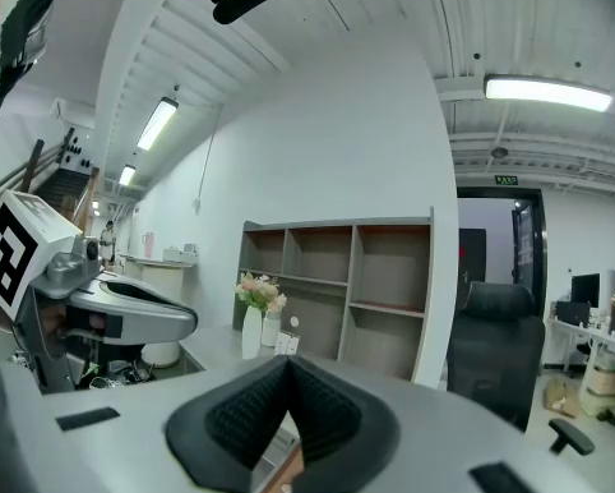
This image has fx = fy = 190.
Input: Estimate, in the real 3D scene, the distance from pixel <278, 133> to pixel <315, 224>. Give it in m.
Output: 0.82 m.
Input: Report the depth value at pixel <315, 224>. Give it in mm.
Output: 773 mm.
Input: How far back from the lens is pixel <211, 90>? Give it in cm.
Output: 170 cm.
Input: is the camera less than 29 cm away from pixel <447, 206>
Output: Nope.
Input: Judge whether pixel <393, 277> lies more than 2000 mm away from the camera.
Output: Nope.
